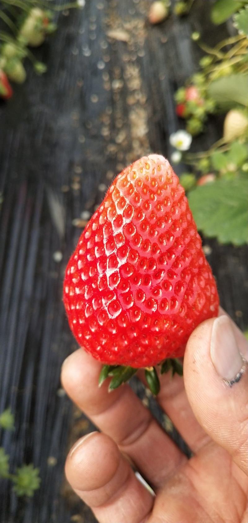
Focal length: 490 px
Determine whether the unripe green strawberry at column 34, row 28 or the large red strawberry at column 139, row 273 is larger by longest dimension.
the large red strawberry

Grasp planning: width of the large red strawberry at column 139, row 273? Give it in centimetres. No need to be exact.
about 4 cm

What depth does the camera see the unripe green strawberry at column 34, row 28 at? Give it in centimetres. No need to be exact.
about 37 cm

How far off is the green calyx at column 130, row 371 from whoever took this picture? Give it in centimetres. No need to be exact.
about 15 cm

